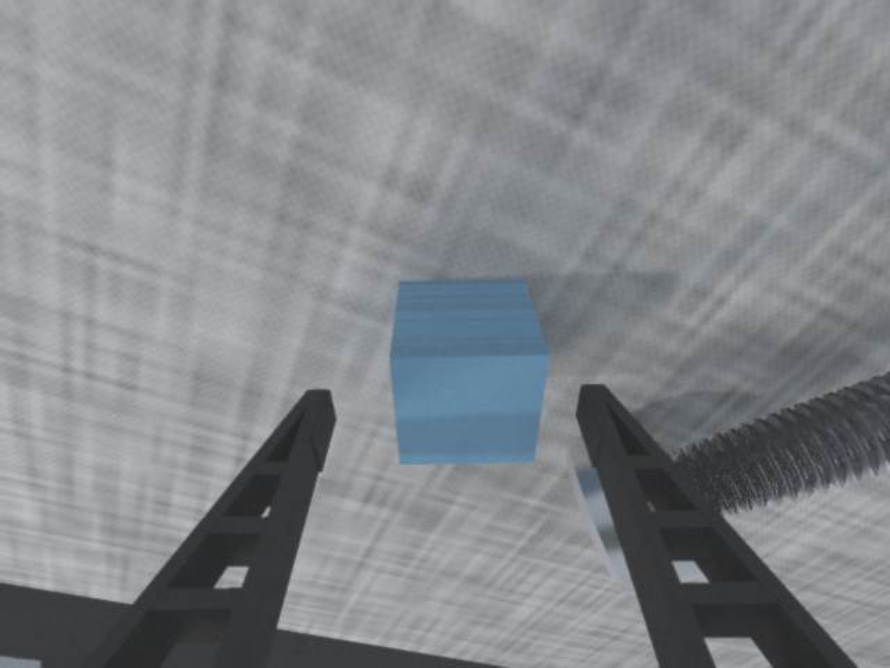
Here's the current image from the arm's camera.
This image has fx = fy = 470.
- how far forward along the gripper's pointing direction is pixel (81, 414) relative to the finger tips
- The forward distance from the fingertips along the gripper's pointing direction to pixel (81, 414) is 1.7 cm.
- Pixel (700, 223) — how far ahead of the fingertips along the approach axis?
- The fingertips would come level with pixel (700, 223) after a forward move of 1.9 cm.
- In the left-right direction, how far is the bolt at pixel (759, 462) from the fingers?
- Compared with the fingertips, the bolt at pixel (759, 462) sits off to the side by 6.8 cm to the right.
